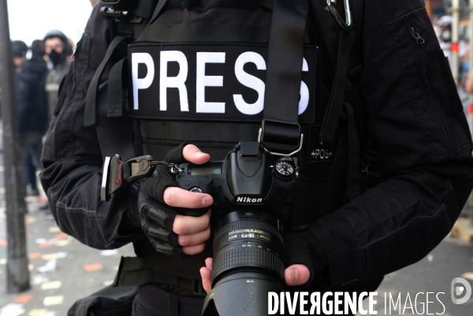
How wide is the camera lens at pixel (247, 246), for grasping purposes? Use m. Just the number.
0.076
What's the camera strap clip at pixel (281, 137)'s width? Use m. Just the number.
0.054
I'm curious how long the lens focus ring at pixel (247, 260) is. Use m. Just the number.
0.073
Determine whether the black fingerless glove at pixel (157, 207) is narrower than 0.07 m.
Nope.
what is distance between the lens focus ring at pixel (247, 260) and the camera strap clip at pixel (281, 137)
Use m. Just the number.
0.190
Need depth of the camera lens at pixel (247, 246) from the camera. Use m. Just the number.
0.793
